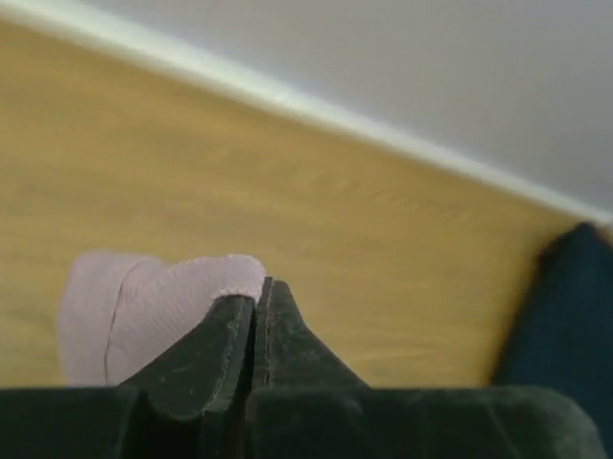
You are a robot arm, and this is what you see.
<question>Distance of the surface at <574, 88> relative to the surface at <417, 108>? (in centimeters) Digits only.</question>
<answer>14.3</answer>
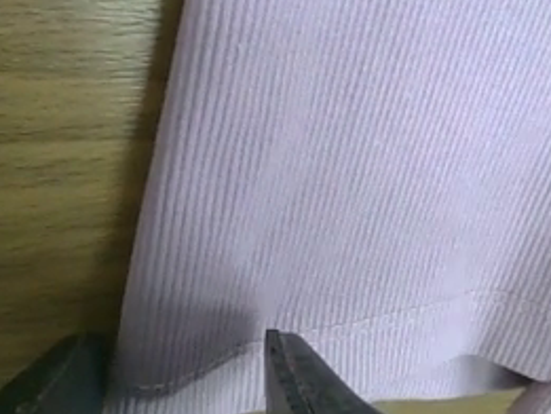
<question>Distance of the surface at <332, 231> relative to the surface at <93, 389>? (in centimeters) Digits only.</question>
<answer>5.0</answer>
